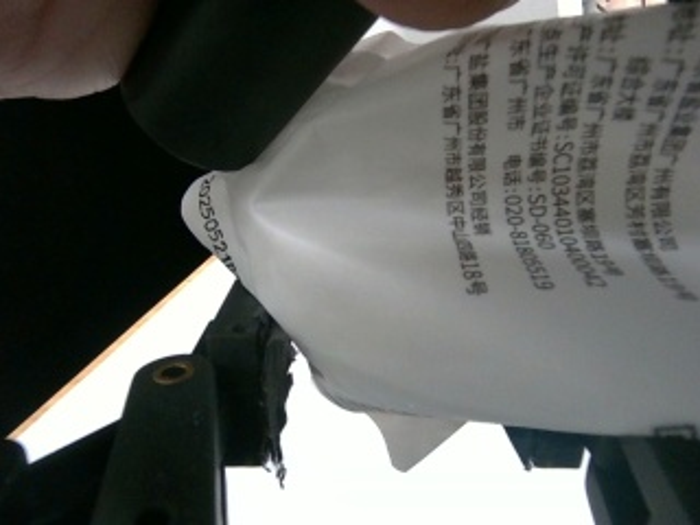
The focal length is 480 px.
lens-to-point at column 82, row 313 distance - 44.8 cm
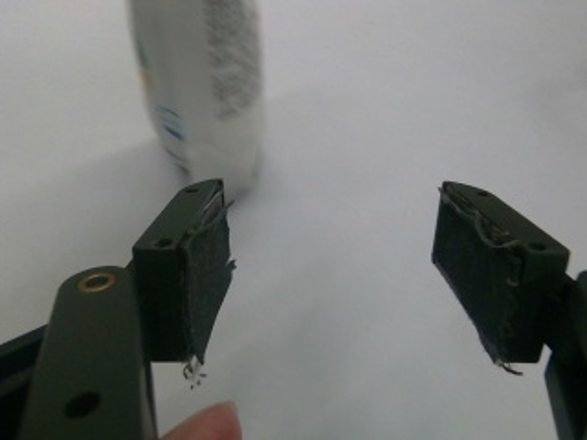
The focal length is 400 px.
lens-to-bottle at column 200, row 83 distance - 13.9 cm
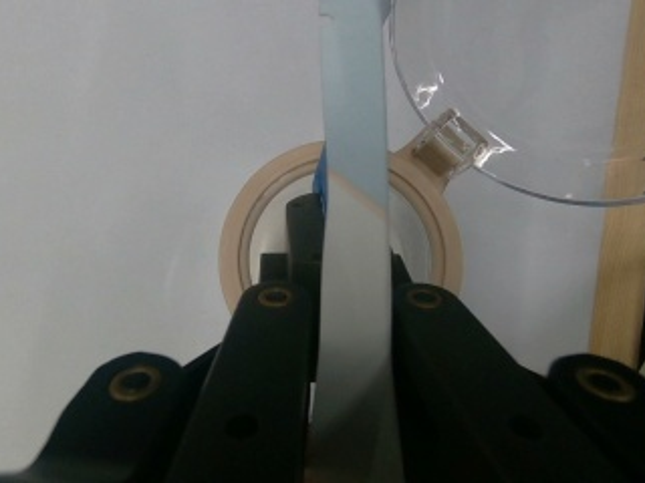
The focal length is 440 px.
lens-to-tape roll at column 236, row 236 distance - 14.0 cm
